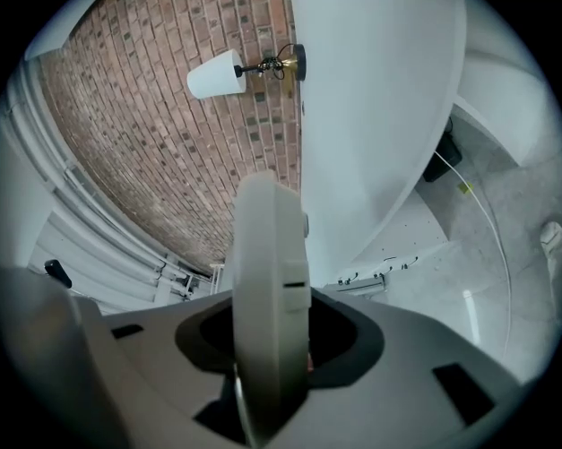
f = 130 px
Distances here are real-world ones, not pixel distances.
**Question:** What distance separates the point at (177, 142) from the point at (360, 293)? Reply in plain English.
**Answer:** Best guess: 1.659 m.

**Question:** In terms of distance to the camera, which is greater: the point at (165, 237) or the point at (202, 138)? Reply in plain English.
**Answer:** the point at (165, 237)

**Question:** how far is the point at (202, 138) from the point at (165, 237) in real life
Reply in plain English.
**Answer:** Best guess: 1.349 m.

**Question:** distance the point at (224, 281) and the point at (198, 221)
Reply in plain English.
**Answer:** I get 0.591 m.

